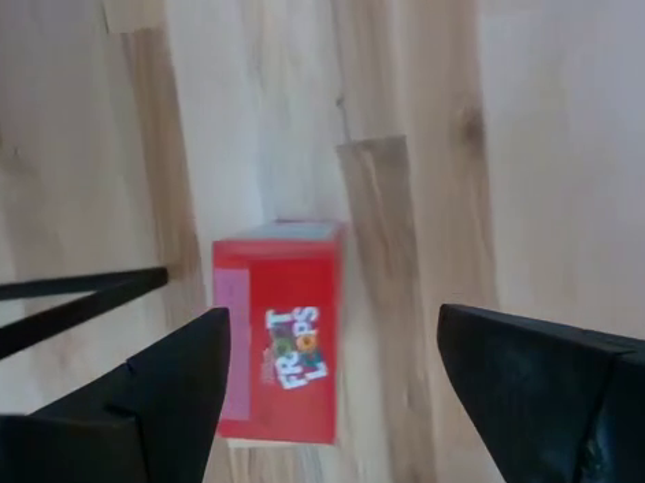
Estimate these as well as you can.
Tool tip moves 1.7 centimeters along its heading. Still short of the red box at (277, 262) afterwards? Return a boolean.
true

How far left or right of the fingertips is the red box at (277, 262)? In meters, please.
0.015 meters to the left to line up with the red box at (277, 262).

